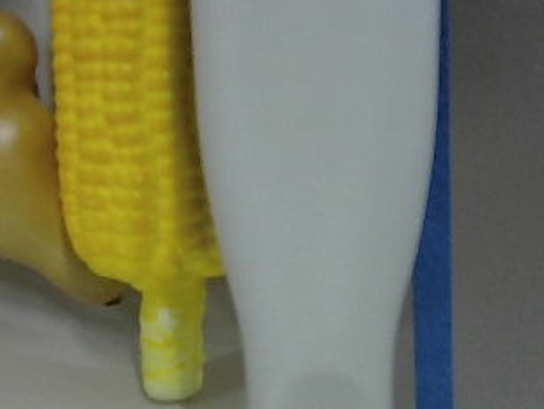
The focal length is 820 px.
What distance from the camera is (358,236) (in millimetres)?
121

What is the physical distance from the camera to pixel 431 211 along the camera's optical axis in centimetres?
21.4

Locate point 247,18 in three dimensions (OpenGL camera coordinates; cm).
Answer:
(-0.4, 2.7, -11.9)

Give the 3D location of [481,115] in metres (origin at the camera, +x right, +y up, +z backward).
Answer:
(0.052, 0.022, -0.208)

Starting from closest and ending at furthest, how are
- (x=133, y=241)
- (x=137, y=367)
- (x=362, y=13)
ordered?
(x=362, y=13)
(x=133, y=241)
(x=137, y=367)

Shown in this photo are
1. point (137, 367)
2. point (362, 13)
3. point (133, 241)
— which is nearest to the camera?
point (362, 13)

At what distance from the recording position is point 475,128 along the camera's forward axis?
0.208 metres

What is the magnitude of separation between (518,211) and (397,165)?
0.330ft

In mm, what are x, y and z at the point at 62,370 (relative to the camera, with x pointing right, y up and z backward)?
(-52, -42, -202)

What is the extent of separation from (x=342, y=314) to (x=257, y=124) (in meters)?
0.031

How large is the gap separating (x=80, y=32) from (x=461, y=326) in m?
0.125

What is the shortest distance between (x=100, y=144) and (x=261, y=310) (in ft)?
0.189

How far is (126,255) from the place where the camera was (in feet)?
0.544

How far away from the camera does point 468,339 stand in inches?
8.64

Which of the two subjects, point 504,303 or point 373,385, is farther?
point 504,303

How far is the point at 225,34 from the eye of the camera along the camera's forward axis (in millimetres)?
121

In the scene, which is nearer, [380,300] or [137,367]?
[380,300]

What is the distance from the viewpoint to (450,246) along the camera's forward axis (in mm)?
215

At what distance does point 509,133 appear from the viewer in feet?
0.683

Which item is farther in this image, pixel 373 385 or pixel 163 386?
pixel 163 386

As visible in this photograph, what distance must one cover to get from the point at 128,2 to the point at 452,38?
0.087 m

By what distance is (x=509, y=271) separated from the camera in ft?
0.706

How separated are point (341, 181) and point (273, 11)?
26 mm
